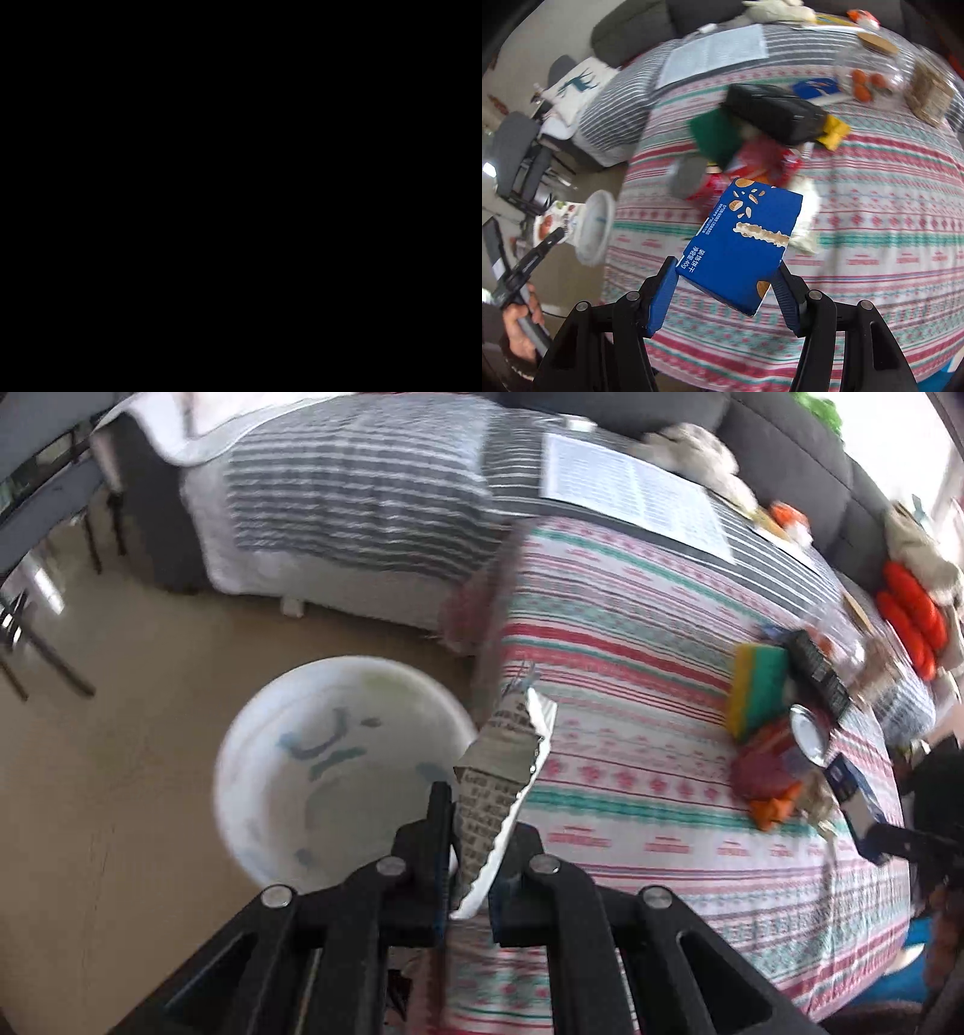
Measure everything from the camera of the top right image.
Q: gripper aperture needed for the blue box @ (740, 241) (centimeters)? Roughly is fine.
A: around 6 centimeters
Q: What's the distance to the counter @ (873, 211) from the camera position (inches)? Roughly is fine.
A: around 7 inches
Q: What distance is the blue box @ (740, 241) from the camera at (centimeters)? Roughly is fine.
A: around 11 centimeters
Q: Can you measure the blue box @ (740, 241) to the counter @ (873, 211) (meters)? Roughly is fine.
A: around 0.18 meters
